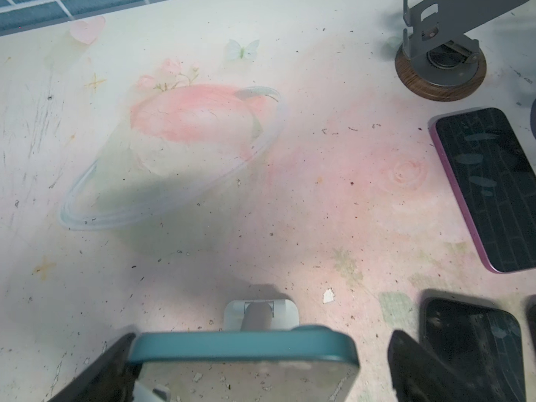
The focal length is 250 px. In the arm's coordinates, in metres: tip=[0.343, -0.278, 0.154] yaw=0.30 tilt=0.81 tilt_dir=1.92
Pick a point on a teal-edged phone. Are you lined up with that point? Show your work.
Teal-edged phone: at (242, 349)
Spot straight below the gripper: (259, 343)
Error right in the picture ≈ -0.003 m
Error up in the picture ≈ 0.003 m
Picture right, in the arm's axes = (cos(yaw), sin(yaw)) = (cos(0.30), sin(0.30)) = (0.955, 0.296)
Picture up, in the arm's axes = (-sin(yaw), cos(yaw)) = (-0.296, 0.955)
Move = error right × picture right + error up × picture up = -0.003 × (0.955, 0.296) + 0.003 × (-0.296, 0.955) = (-0.004, 0.002) m
New position = tip + move = (0.343, -0.278) + (-0.004, 0.002) = (0.339, -0.276) m
Distance to move = √((-0.004)² + 0.002²) = 0.004 m
Lined up (within 0.02 m)? 0.004 < 0.02, so yes
